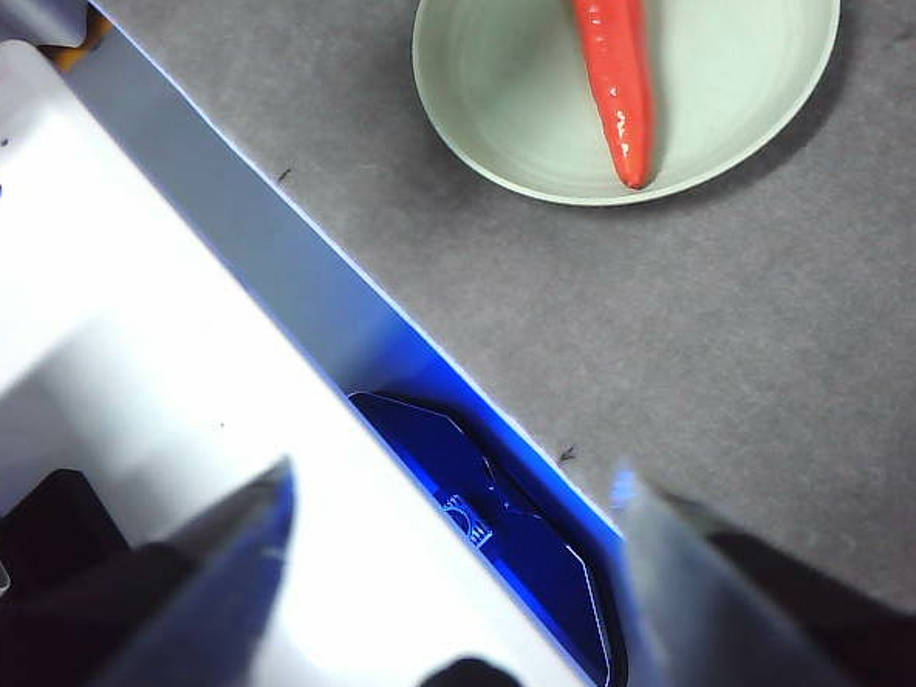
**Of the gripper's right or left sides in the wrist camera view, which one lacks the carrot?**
Left.

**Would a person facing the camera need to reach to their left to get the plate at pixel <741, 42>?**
Yes.

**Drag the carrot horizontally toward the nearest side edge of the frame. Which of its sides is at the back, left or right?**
Left.

